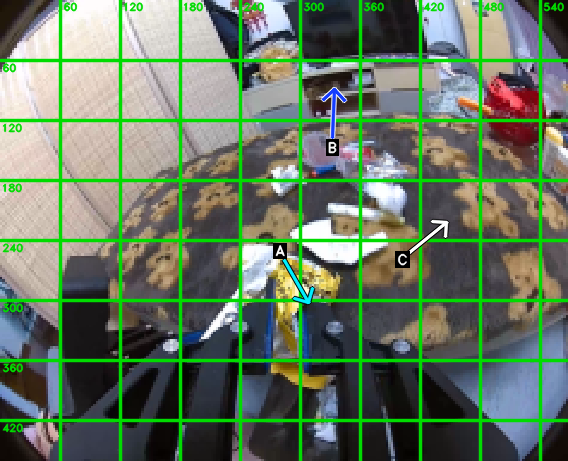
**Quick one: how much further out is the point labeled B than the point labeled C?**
1.144 meters

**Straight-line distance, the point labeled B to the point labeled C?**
1.572 meters

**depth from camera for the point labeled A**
0.097 meters

